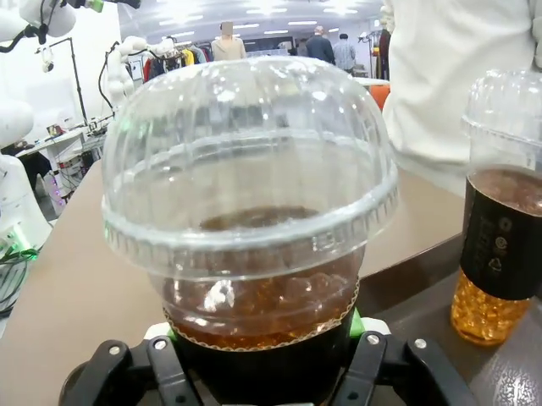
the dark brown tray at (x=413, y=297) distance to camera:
22.6 cm
